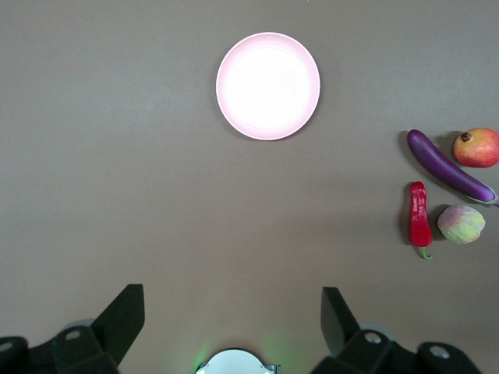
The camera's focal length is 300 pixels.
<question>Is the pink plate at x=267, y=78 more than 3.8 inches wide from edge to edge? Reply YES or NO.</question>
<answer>YES.</answer>
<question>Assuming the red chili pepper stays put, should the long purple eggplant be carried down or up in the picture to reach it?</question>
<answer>down</answer>
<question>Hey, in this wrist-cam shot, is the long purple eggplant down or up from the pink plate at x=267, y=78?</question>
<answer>down</answer>
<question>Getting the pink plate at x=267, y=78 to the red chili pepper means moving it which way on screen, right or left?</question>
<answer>right</answer>
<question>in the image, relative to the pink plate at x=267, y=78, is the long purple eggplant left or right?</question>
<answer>right</answer>
